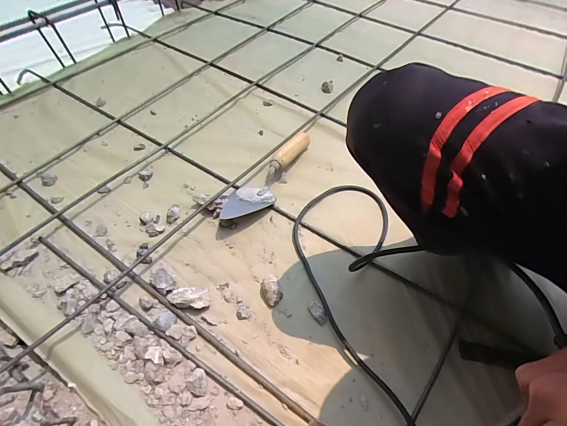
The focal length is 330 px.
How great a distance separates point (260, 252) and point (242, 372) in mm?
182

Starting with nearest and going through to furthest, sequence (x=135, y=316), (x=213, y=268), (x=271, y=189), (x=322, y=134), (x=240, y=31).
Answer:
(x=135, y=316) → (x=213, y=268) → (x=271, y=189) → (x=322, y=134) → (x=240, y=31)

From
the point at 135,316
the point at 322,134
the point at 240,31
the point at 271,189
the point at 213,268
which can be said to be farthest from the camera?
the point at 240,31

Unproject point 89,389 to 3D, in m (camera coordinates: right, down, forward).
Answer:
(-0.252, 0.229, 0.428)

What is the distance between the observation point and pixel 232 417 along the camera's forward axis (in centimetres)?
41.8

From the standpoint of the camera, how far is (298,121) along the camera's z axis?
2.348 ft

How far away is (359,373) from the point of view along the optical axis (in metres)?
0.45

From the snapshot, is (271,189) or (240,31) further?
(240,31)

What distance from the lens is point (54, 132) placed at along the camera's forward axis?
0.65 metres

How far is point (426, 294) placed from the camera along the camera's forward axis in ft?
1.69

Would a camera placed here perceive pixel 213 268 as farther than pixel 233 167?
No

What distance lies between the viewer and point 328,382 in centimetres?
44.6

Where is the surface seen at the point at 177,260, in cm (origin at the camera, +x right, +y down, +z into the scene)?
(-17.1, 7.6, 53.2)

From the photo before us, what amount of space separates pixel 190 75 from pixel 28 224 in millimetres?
439

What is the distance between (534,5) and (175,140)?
1.09 meters

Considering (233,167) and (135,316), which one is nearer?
(135,316)

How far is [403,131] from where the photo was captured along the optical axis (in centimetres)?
28.2

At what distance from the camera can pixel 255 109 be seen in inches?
28.79

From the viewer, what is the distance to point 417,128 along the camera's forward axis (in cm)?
28.0

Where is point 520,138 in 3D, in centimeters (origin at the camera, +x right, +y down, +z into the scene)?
(20.5, -6.4, 28.5)

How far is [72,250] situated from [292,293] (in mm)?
358

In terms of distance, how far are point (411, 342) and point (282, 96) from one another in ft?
1.85

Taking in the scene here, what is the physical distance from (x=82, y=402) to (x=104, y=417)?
0.04 m
